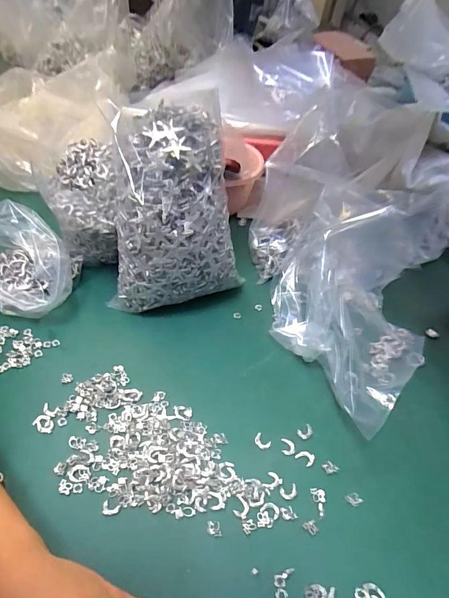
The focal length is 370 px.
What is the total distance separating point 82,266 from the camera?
556 mm

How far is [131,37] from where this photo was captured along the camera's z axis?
1.124 m

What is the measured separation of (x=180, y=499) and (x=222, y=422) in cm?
10.0

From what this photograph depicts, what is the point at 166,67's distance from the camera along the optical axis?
3.242ft

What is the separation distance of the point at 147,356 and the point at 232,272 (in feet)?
0.535

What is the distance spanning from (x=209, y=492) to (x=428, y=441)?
10.20 inches

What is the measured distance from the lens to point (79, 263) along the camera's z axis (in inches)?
21.48

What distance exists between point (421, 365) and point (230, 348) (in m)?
0.245

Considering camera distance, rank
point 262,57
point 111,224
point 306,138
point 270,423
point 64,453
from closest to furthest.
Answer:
1. point 64,453
2. point 270,423
3. point 111,224
4. point 306,138
5. point 262,57

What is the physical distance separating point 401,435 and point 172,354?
0.937 ft

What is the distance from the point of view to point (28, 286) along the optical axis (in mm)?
481

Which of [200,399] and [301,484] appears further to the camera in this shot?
[200,399]

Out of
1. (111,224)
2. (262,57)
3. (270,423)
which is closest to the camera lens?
(270,423)

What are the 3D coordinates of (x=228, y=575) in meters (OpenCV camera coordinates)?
(0.004, 0.253, 0.299)

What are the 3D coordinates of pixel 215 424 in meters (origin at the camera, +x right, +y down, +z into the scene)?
(-0.012, 0.148, 0.405)

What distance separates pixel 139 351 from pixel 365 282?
352mm

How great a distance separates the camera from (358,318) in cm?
55.2

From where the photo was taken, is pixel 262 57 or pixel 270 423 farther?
pixel 262 57

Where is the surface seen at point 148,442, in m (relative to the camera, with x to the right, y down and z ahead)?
(-0.085, 0.160, 0.374)

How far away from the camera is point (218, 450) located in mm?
382

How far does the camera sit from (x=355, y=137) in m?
0.743

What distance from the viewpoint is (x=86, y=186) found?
481 mm

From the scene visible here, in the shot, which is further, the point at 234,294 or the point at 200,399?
the point at 234,294
